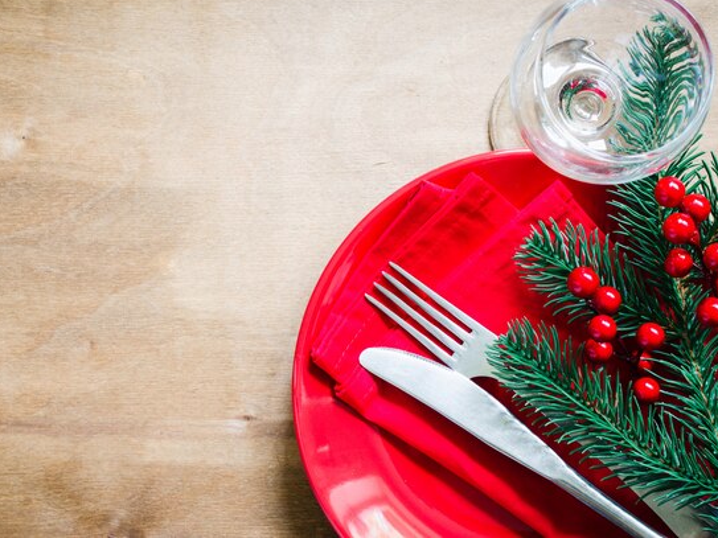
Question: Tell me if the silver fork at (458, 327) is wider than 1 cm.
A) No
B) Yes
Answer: B)

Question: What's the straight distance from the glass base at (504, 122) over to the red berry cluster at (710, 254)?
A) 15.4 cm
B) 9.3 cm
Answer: A)

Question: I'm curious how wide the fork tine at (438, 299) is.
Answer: 0.4 cm.

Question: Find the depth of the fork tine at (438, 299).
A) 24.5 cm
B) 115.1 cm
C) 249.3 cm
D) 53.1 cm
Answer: D)

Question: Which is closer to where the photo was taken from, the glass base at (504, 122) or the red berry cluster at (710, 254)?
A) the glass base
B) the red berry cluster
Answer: B)

